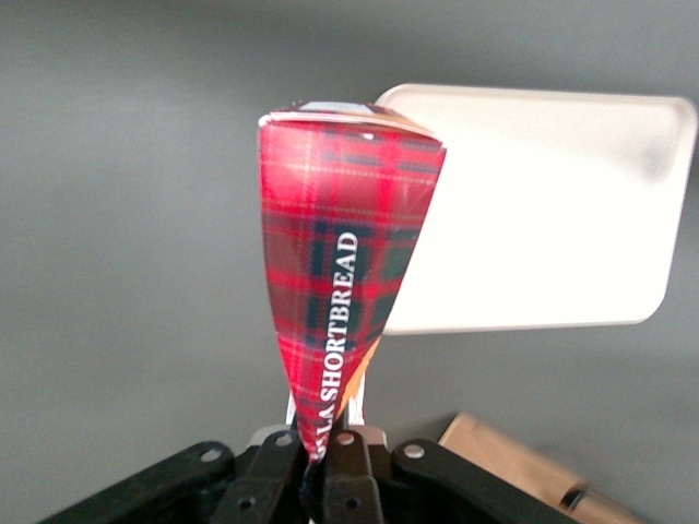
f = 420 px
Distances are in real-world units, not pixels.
distance between point column 533, row 305 and point column 120, row 138 = 0.484 m
point column 18, row 297 camera depth = 0.423 m
point column 32, row 313 / point column 276, row 400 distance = 0.269 m
point column 533, row 305 depth value = 0.510 m
sensor-to-point column 671, row 176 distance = 0.495 m
depth order point column 120, row 138 vs point column 276, row 400 - farther = point column 276, row 400
